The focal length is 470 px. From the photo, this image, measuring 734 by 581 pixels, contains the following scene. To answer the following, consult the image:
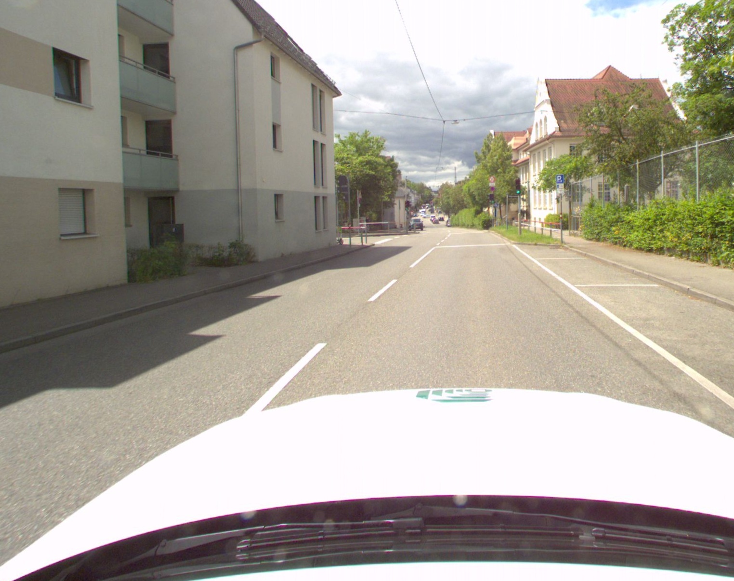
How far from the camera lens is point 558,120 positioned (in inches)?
1745

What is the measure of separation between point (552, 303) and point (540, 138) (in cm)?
4761

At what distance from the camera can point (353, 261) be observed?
18820 mm

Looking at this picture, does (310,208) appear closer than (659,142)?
No

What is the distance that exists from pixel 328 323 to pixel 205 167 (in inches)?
515

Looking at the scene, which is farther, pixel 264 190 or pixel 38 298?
pixel 264 190

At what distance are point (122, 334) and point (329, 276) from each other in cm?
654

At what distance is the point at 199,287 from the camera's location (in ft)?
38.3

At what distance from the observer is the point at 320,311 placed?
324 inches

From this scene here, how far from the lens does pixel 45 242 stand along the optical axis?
1044 centimetres

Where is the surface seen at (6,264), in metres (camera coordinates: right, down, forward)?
(-6.39, -0.59, 9.77)

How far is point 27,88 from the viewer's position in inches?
383

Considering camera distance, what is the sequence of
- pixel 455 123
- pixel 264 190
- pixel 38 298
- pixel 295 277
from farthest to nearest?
pixel 455 123
pixel 264 190
pixel 295 277
pixel 38 298

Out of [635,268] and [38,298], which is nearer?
[38,298]

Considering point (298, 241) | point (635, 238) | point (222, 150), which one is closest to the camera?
point (635, 238)

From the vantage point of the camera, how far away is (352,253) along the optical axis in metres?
23.2

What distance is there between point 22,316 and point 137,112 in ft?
37.5

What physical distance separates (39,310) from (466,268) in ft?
32.1

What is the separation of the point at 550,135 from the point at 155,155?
3982 cm

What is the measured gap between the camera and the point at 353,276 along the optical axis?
1327 cm

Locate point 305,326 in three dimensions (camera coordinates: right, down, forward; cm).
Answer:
(-82, 46, 716)

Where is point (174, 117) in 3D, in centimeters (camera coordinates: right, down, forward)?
(-702, -644, 1808)

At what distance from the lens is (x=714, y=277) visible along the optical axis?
878 cm
